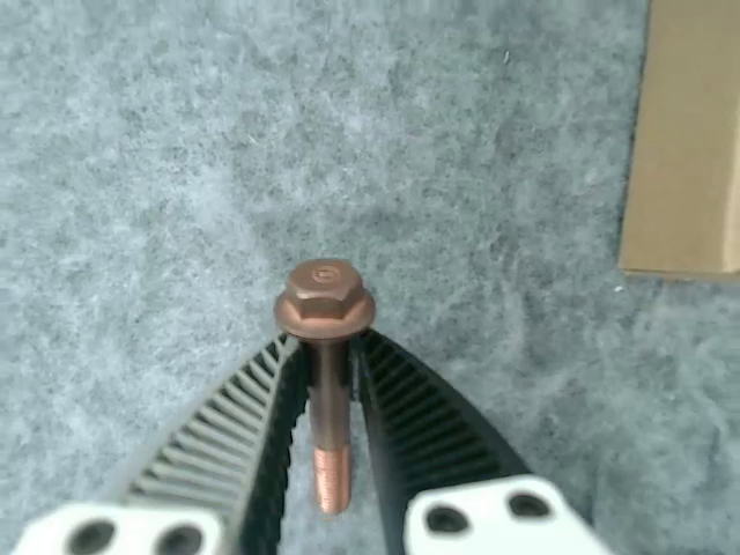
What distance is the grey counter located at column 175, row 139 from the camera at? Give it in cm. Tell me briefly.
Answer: 13.7 centimeters, roughly.
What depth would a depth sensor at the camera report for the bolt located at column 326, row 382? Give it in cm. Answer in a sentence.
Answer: That's 11.9 centimeters.
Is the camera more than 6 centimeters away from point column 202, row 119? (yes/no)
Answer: Yes.
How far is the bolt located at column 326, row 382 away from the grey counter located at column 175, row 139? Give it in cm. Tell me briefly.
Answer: Straight line: 7.5 centimeters.
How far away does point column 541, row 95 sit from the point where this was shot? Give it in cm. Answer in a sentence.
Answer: It's roughly 14.0 centimeters from the lens.
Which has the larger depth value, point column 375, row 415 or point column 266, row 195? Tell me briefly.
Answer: Probably point column 266, row 195.
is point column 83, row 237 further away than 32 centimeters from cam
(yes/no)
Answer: No.
